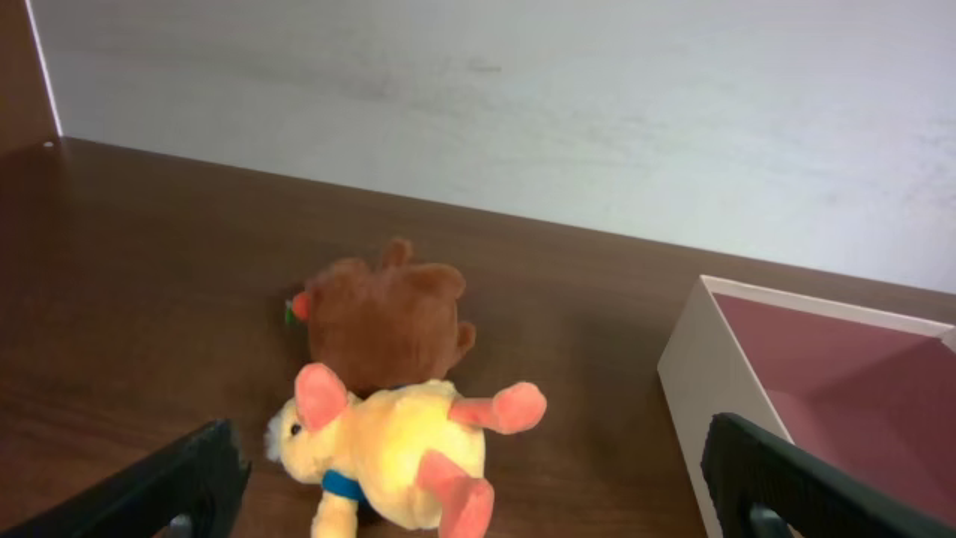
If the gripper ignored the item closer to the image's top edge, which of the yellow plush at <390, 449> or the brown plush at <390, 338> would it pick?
The yellow plush.

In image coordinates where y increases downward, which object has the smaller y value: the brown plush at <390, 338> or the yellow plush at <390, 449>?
The brown plush.

